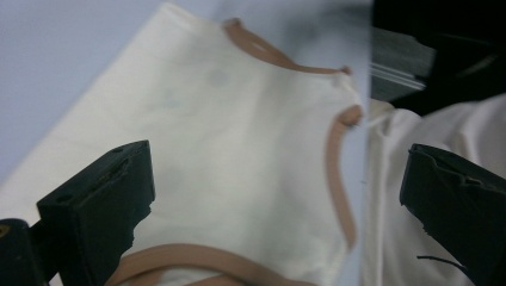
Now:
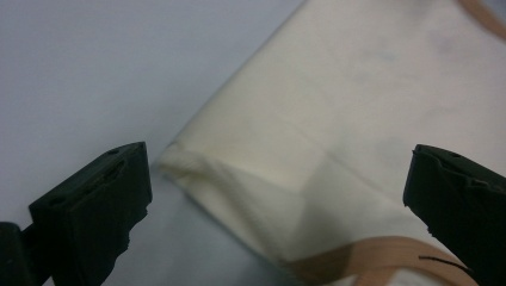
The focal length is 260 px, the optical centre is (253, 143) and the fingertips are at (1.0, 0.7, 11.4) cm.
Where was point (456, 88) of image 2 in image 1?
[228, 114]
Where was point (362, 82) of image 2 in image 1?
[146, 131]
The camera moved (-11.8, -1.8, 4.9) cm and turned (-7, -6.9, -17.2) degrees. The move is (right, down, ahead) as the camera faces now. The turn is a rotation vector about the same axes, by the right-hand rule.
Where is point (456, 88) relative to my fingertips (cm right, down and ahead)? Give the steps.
In image 1: (228, 114)
Lens distortion: small
Corrected for the turn = (228, 114) rotated by (7, 6.9, 17.2) degrees = (273, 80)
Shift in x = 273 - 456 = -183 px
Pixels from centre = 273 - 253 = 20 px
Depth = (focal length * move right - pixels from centre * move ahead) / shift = (260 * (-11.8) - 20 * 4.9) / (-183) = (-3068 - 98) / (-183) = -3166 / (-183) = 17.3 cm
Right of the camera ≈ 13.7 cm
Down from the camera ≈ -3.7 cm
From the fingertips = (right, down, depth) - fingertips = (13.7, -3.7, 17.3) - (1.0, 0.7, 11.4) = (12.7, -4.4, 5.9) cm
If I closed now, would that point be between the fingertips? no
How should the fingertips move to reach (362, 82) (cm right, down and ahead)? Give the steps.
In image 1: (146, 131)
Lens distortion: small
Corrected for the turn = (146, 131) rotated by (7, 6.9, 17.2) degrees = (192, 74)
Shift in x = 192 - 362 = -170 px
Pixels from centre = 192 - 253 = -61 px
Depth = (focal length * move right - pixels from centre * move ahead) / shift = (260 * (-11.8) - (-61) * 4.9) / (-170) = (-3068 - (-298.9)) / (-170) = -2769.1 / (-170) = 16.3 cm
Right of the camera = (x - centre x) * depth / focal length = (362 - 253) * 16.3 / 260 = 6.8 cm
Down from the camera = (y - centre y) * depth / focal length = (82 - 143) * 16.3 / 260 = -3.8 cm
From the fingertips = (right, down, depth) - fingertips = (6.8, -3.8, 16.3) - (1.0, 0.7, 11.4) = (5.8, -4.5, 4.9) cm
If I closed now, would that point be between the fingertips? no
